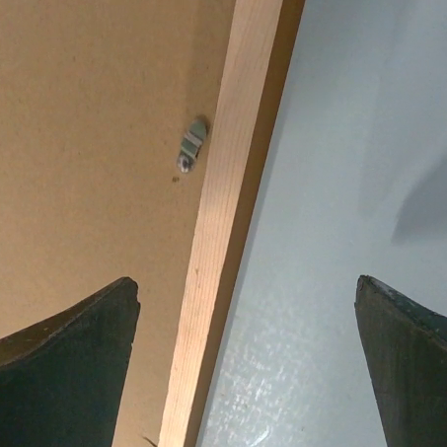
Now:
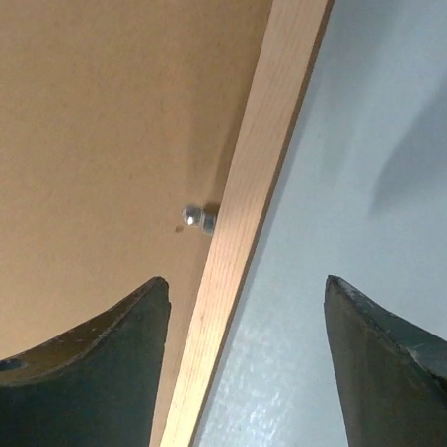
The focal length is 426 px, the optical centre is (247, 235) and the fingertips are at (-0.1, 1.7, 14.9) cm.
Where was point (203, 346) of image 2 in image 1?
[199, 303]
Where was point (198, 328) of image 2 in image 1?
[194, 281]
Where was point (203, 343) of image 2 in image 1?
[199, 300]
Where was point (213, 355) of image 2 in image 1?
[209, 315]
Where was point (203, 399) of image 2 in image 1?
[202, 367]
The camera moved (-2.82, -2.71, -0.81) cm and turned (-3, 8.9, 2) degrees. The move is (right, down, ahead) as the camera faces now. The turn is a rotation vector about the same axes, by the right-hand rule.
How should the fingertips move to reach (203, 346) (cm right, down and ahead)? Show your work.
Match in image 1: (199, 303)
Lens distortion: small
Without the rotation = (199, 303) rotated by (3, -8.9, -2) degrees = (133, 285)
Disparity in x = 133 - 203 = -70 px
Pixels from centre = 133 - 247 = -114 px
Depth = (focal length × move right - pixels from centre × move ahead) / disparity = (426 × (-2.82) - (-114) × (-0.81)) / (-70) = (-1201.32 - 92.34) / (-70) = -1293.66 / (-70) = 18.5 cm
Right of the camera = (x - centre x) × depth / focal length = (203 - 247) × 18.5 / 426 = -1.9 cm
Down from the camera = (y - centre y) × depth / focal length = (346 - 235) × 18.5 / 426 = 4.8 cm
Offset = (right, down, depth) - fingertips = (-1.9, 4.8, 18.5) - (-0.1, 1.7, 14.9) = (-1.8, 3.1, 3.6) cm
Between the fingers? no
